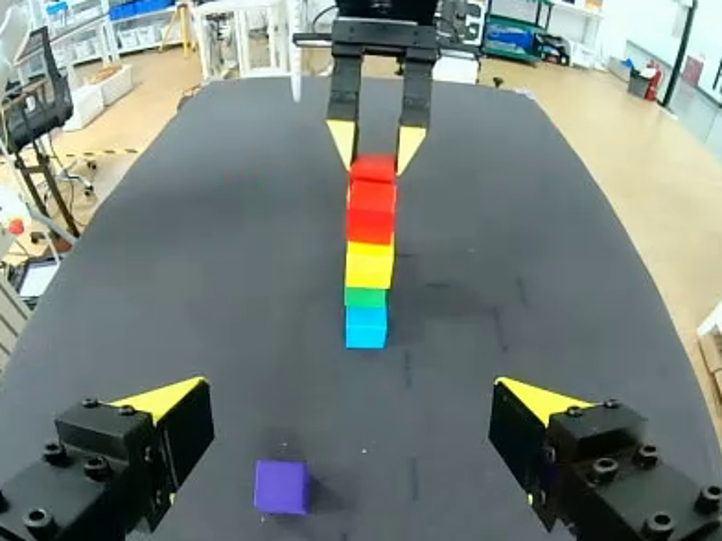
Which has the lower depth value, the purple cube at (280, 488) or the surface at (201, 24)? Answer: the purple cube at (280, 488)
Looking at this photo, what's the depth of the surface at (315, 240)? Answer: 0.391 meters
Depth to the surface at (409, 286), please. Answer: 0.351 meters
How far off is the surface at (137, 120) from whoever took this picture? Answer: 2.295 meters
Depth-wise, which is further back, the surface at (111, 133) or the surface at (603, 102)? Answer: the surface at (603, 102)
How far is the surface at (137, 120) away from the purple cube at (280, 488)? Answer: 2.859 meters
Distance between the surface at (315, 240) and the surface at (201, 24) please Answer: 2.281 meters
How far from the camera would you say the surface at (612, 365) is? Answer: 0.285 meters
